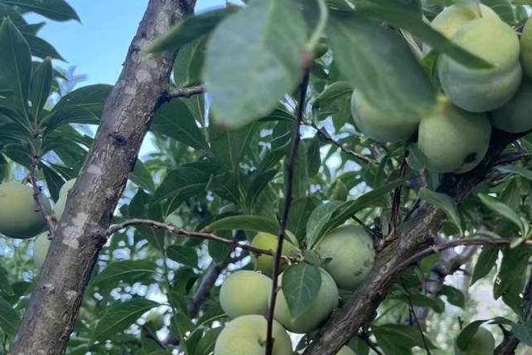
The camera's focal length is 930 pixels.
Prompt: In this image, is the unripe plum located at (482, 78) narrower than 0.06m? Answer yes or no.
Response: Yes

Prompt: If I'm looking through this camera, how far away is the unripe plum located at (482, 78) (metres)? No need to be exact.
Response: 0.40

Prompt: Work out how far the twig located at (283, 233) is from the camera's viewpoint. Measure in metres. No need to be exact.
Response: 0.40

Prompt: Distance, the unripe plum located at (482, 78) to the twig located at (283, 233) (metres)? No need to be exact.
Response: 0.11

